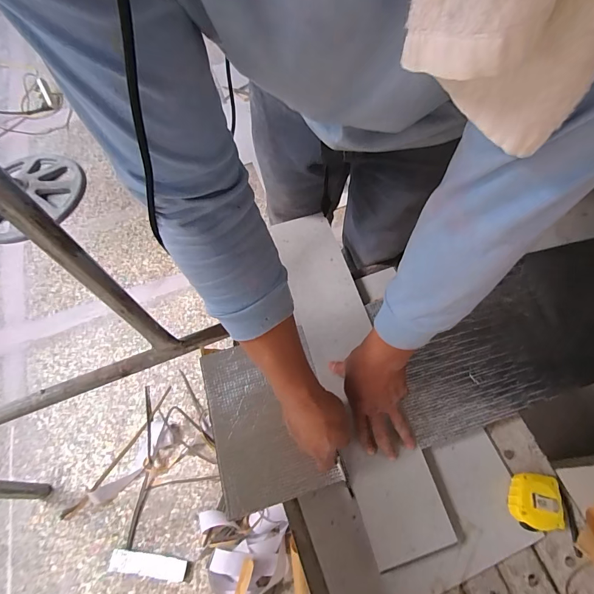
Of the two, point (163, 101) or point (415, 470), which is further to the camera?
point (415, 470)

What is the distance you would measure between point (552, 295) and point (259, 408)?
567mm

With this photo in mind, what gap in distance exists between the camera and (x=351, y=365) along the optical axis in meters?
0.483

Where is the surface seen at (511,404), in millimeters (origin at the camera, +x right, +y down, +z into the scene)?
(335, 169, 521)

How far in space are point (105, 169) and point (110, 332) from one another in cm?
80.5

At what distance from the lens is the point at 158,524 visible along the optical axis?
0.936 meters

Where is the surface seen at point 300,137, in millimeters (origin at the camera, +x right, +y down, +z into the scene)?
(7, -230, 522)

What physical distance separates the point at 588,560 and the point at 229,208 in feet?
2.099

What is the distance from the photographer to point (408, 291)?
34.1cm

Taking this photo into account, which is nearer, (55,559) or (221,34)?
(221,34)

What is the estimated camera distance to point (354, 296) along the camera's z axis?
615 mm

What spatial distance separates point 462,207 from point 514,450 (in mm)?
448

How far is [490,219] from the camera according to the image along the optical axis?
249mm

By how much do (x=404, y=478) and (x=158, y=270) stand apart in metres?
1.130

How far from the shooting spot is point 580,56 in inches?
5.73

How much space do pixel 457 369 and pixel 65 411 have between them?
114.6 cm

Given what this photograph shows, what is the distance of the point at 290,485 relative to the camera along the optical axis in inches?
19.49

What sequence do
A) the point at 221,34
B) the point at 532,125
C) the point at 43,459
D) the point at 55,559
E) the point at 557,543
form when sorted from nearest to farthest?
the point at 532,125 → the point at 221,34 → the point at 557,543 → the point at 55,559 → the point at 43,459

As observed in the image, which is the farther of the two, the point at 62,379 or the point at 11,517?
the point at 62,379

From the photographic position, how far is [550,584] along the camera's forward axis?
43.6 centimetres

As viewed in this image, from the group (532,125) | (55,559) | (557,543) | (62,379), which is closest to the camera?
(532,125)

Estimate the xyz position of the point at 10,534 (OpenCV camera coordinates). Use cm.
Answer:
(-77.4, 64.4, 96.3)

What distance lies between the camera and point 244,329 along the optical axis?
36.7 centimetres
